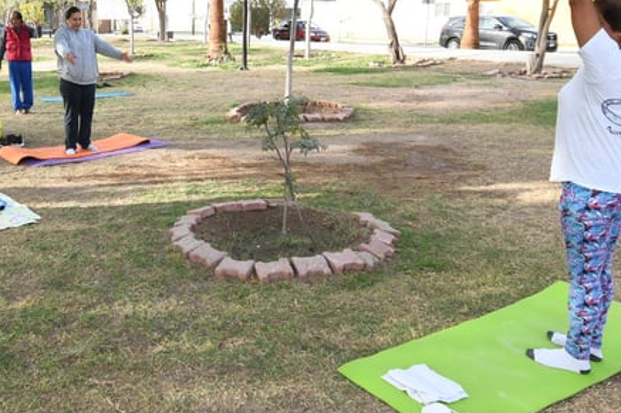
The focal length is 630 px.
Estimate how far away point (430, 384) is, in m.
2.57
